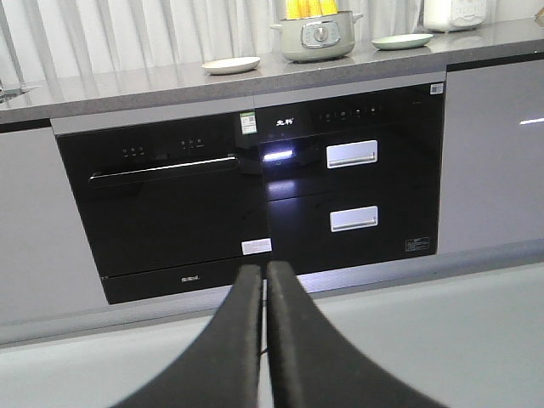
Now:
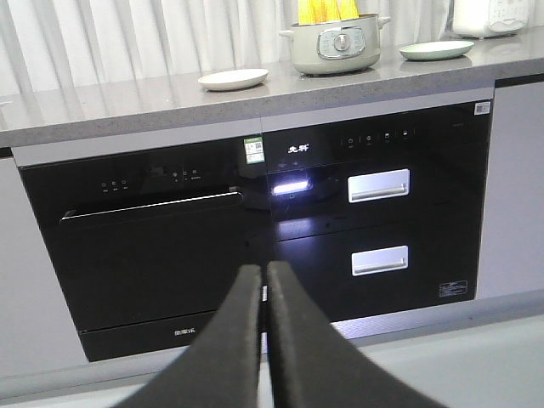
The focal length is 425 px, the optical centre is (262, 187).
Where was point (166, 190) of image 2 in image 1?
[175, 156]
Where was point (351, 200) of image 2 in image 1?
[329, 166]
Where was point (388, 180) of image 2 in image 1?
[359, 149]
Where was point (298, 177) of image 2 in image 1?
[285, 146]
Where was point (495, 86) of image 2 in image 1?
[447, 70]
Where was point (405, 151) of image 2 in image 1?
[374, 125]
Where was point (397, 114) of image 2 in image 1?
[366, 93]
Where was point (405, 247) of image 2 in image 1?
[375, 207]
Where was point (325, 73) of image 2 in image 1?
[308, 60]
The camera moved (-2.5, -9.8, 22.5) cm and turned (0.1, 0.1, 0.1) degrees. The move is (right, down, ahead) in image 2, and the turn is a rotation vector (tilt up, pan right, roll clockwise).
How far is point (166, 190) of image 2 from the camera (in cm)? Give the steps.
In image 1: (175, 156)
Lens distortion: small
Corrected for the turn = (175, 156) rotated by (-0.1, -0.1, -0.1) degrees = (174, 157)
Parallax in y = 157 - 190 = -33 px
Pixels from centre = 157 - 187 = -30 px
Depth = (focal length × move down - pixels from centre × move ahead) / parallax = (425 × (-9.8) - (-30) × 22.5) / (-33) = (-4165 - (-675)) / (-33) = -3490 / (-33) = 105.8 cm
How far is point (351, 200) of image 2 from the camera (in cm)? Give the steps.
In image 1: (329, 166)
Lens distortion: small
Corrected for the turn = (329, 166) rotated by (-0.1, -0.1, -0.1) degrees = (328, 167)
Parallax in y = 167 - 200 = -33 px
Pixels from centre = 167 - 187 = -20 px
Depth = (focal length × move down - pixels from centre × move ahead) / parallax = (425 × (-9.8) - (-20) × 22.5) / (-33) = (-4165 - (-450)) / (-33) = -3715 / (-33) = 112.6 cm
